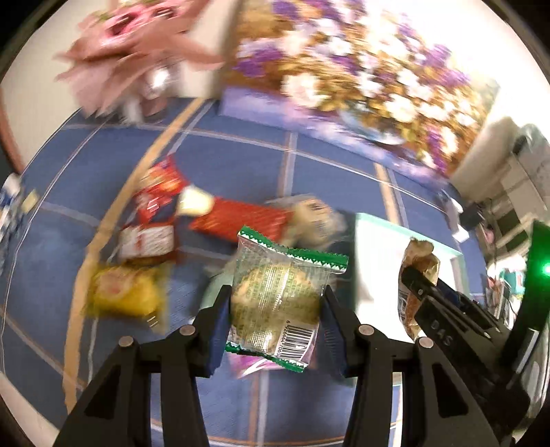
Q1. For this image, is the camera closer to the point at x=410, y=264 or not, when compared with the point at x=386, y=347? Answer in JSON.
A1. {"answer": false}

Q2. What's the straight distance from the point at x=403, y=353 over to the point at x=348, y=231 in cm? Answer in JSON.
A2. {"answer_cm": 25.3}

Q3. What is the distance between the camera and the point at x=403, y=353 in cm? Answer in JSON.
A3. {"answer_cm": 6.1}

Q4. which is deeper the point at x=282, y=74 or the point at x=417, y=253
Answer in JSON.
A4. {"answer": "point at x=282, y=74"}

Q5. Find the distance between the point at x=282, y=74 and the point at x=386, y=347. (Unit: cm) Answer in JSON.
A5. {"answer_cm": 42.2}

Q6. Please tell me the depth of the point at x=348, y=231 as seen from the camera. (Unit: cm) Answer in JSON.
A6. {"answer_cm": 30.2}

